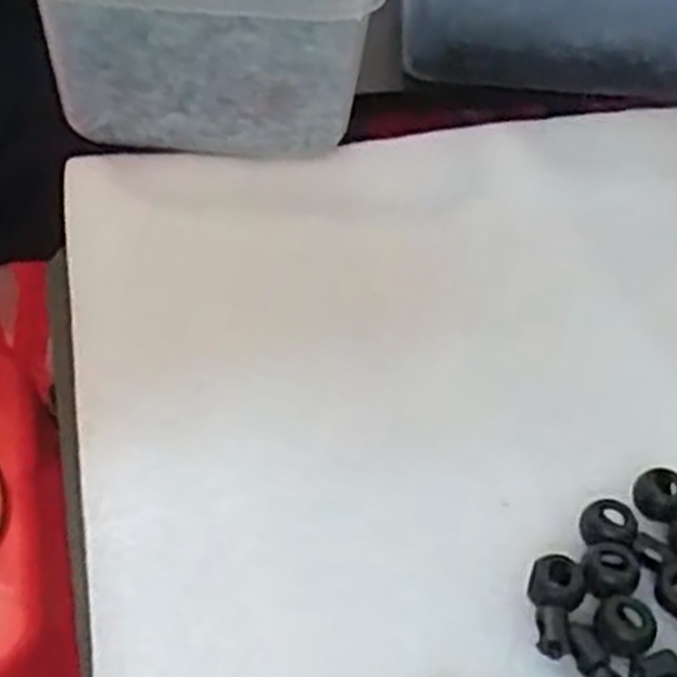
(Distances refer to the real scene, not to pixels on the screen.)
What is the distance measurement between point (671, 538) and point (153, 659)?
16.6 cm

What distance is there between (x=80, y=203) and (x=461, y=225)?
6.40 inches

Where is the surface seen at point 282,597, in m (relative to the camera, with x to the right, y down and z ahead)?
(-0.017, 0.079, 0.309)

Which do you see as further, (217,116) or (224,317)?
(217,116)

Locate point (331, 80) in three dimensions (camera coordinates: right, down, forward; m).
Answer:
(-0.004, -0.127, 0.505)

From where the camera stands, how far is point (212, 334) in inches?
15.27

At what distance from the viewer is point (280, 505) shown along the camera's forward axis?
1.099ft

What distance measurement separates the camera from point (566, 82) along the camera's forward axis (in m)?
0.535

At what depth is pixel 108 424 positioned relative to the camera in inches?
13.74

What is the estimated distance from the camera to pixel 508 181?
462mm

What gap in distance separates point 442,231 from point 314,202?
0.194 feet

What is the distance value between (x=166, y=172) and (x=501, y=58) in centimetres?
18.3

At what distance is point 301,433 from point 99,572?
0.287ft

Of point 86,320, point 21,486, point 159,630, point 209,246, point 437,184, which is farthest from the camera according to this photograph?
point 21,486

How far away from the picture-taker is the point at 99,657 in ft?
0.951

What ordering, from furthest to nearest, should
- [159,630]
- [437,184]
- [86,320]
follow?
[437,184] → [86,320] → [159,630]

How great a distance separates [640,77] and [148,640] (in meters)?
0.390

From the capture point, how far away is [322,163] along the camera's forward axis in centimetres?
47.5

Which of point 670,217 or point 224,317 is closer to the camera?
point 224,317

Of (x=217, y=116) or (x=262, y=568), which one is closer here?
(x=262, y=568)

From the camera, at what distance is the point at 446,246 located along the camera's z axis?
428mm

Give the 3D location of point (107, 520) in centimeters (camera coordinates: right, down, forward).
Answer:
(-7.3, 5.8, 32.1)

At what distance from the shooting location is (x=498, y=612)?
0.309 metres
